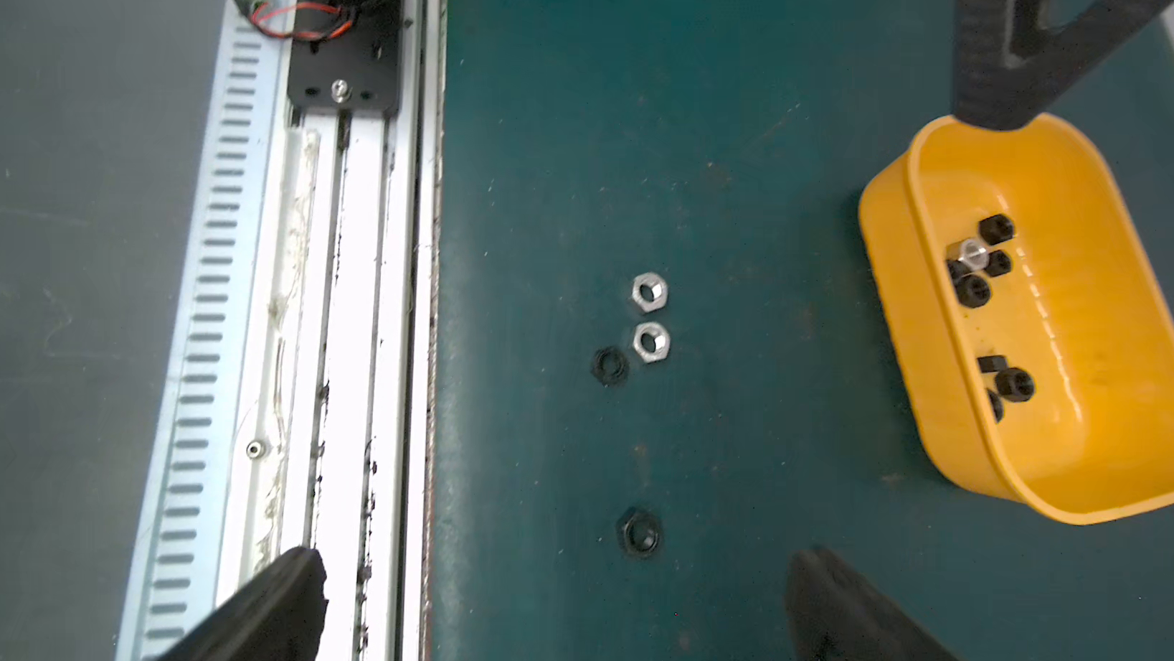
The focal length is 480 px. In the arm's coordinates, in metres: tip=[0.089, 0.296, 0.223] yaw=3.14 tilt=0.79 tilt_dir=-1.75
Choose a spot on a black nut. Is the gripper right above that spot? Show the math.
Black nut: pixel (1014, 382)
Going straight down, the gripper lands at: (489, 506)
Error right in the picture ≈ 0.381 m
Error up in the picture ≈ 0.079 m
Picture right, in the arm's axes = (cos(yaw), sin(yaw)) = (cos(3.14), sin(3.14)) = (-1.000, 0.002)
Picture up, in the arm's axes = (-sin(yaw), cos(yaw)) = (-0.002, -1.000)
Move = error right * picture right + error up * picture up = 0.381 * (-1.000, 0.002) + 0.079 * (-0.002, -1.000) = (-0.381, -0.078) m
Target = tip + move = (0.089, 0.296) + (-0.381, -0.078) = (-0.292, 0.218) m
Length of the move = sqrt((-0.381)^2 + (-0.078)^2) = 0.389 m
Lined up (within 0.02 m)? 0.389 >= 0.02, so no
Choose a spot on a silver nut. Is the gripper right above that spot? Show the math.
Silver nut: pixel (650, 287)
Going straight down, the gripper lands at: (489, 506)
Error right in the picture ≈ 0.107 m
Error up in the picture ≈ 0.134 m
Picture right, in the arm's axes = (cos(yaw), sin(yaw)) = (cos(3.14), sin(3.14)) = (-1.000, 0.002)
Picture up, in the arm's axes = (-sin(yaw), cos(yaw)) = (-0.002, -1.000)
Move = error right * picture right + error up * picture up = 0.107 * (-1.000, 0.002) + 0.134 * (-0.002, -1.000) = (-0.107, -0.134) m
Target = tip + move = (0.089, 0.296) + (-0.107, -0.134) = (-0.018, 0.162) m
Length of the move = sqrt((-0.107)^2 + (-0.134)^2) = 0.171 m
Lined up (within 0.02 m)? 0.171 >= 0.02, so no
